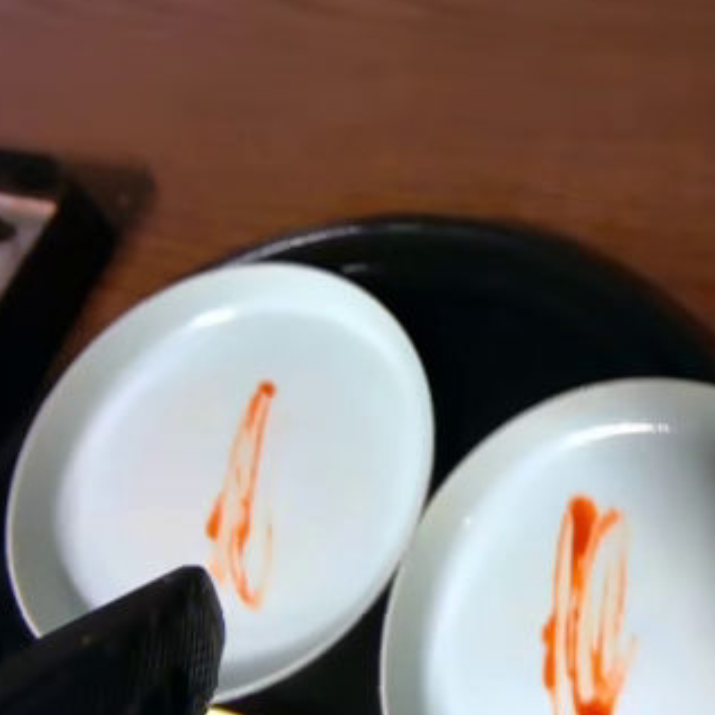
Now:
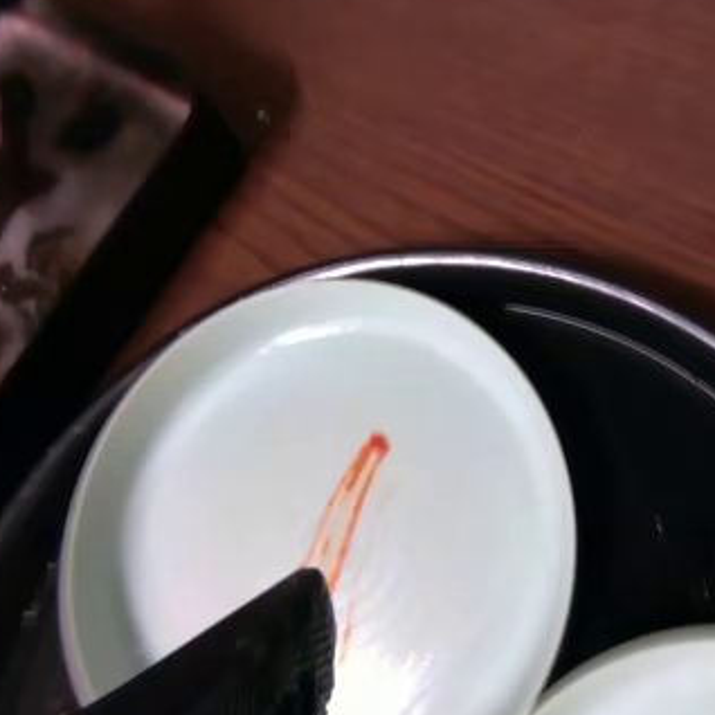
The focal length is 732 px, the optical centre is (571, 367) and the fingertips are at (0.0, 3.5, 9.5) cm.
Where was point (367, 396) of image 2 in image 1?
[252, 358]
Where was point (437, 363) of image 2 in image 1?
[307, 321]
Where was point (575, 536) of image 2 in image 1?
[433, 418]
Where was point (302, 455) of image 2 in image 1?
[205, 416]
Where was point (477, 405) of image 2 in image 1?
[345, 344]
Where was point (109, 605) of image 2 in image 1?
[50, 574]
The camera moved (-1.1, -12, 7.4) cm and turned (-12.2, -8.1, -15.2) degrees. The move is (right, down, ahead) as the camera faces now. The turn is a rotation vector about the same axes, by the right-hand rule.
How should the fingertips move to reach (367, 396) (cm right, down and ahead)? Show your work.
Match in image 1: (252, 358)
Lens distortion: small
With the camera's turn undone = (252, 358) rotated by (12.2, 8.1, 15.2) degrees = (392, 135)
Disparity in y = 135 - 396 = -261 px
Pixels from centre = 135 - 367 = -232 px
Depth = (focal length · move down - pixels from centre · move ahead) / disparity = (732 · (-12) - (-232) · 7.4) / (-261) = (-8784 - (-1716.8)) / (-261) = -7067.2 / (-261) = 27.1 cm
Right of the camera = (x - centre x) · depth / focal length = (367 - 571) · 27.1 / 732 = -7.6 cm
Down from the camera = (y - centre y) · depth / focal length = (396 - 367) · 27.1 / 732 = 1.1 cm
From the fingertips = (right, down, depth) - fingertips = (-7.6, 1.1, 27.1) - (0.0, 3.5, 9.5) = (-7.6, -2.4, 17.6) cm
Is that point where the fingertips would close? no
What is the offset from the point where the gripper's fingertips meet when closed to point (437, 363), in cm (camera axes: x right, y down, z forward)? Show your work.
Match in image 1: (307, 321)
Lens distortion: small
With the camera's turn undone = (307, 321) rotated by (12.2, 8.1, 15.2) degrees = (451, 111)
Disparity in y = 111 - 363 = -252 px
Pixels from centre = 111 - 367 = -256 px
Depth = (focal length · move down - pixels from centre · move ahead) / disparity = (732 · (-12) - (-256) · 7.4) / (-252) = (-8784 - (-1894.4)) / (-252) = -6889.6 / (-252) = 27.3 cm
Right of the camera = (x - centre x) · depth / focal length = (437 - 571) · 27.3 / 732 = -5.0 cm
Down from the camera = (y - centre y) · depth / focal length = (363 - 367) · 27.3 / 732 = -0.1 cm
From the fingertips = (right, down, depth) - fingertips = (-5.0, -0.1, 27.3) - (0.0, 3.5, 9.5) = (-5.0, -3.6, 17.8) cm
Is that point where the fingertips would close? no
